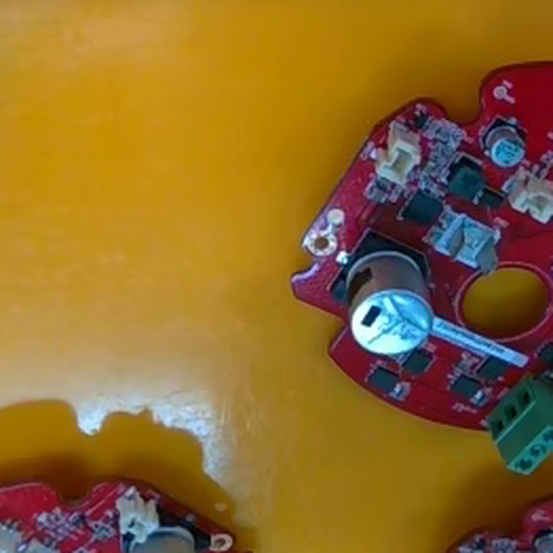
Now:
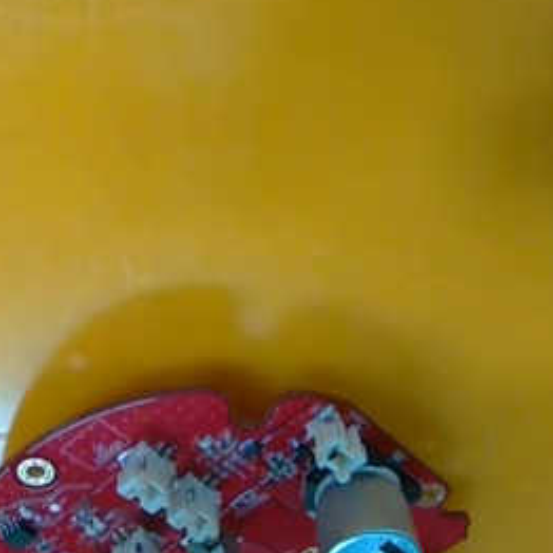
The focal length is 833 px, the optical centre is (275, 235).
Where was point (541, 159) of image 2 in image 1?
[273, 306]
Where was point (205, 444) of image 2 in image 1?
[42, 518]
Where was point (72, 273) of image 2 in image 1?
out of view
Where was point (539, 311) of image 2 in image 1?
[288, 408]
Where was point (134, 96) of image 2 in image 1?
out of view
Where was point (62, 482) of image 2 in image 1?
out of view
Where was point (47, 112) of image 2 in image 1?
out of view
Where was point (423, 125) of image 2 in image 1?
[185, 287]
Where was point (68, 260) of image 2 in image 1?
out of view
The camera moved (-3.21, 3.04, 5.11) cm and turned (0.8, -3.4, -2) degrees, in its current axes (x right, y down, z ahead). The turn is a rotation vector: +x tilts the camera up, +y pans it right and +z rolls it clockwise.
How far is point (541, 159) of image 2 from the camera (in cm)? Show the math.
Same point in image 1: (273, 306)
Lens distortion: small
Corrected for the turn = (273, 306) rotated by (-0.8, 3.4, 2) degrees = (320, 319)
Disparity in x = 320 − 541 = -221 px
Pixels from centre = 320 − 275 = 45 px
Depth = (focal length × move right − pixels from centre × move ahead) ÷ disparity = (833 × (-3.21) − 45 × 5.11) ÷ (-221) = (-2673.93 − 229.95) ÷ (-221) = -2903.88 ÷ (-221) = 13.1 cm
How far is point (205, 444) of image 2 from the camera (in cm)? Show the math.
Same point in image 1: (42, 518)
Lens distortion: small
Corrected for the turn = (42, 518) rotated by (-0.8, 3.4, 2) degrees = (84, 519)
Disparity in x = 84 − 205 = -121 px
Pixels from centre = 84 − 275 = -191 px
Depth = (focal length × move right − pixels from centre × move ahead) ÷ disparity = (833 × (-3.21) − (-191) × 5.11) ÷ (-121) = (-2673.93 − (-976.01)) ÷ (-121) = -1697.92 ÷ (-121) = 14.0 cm
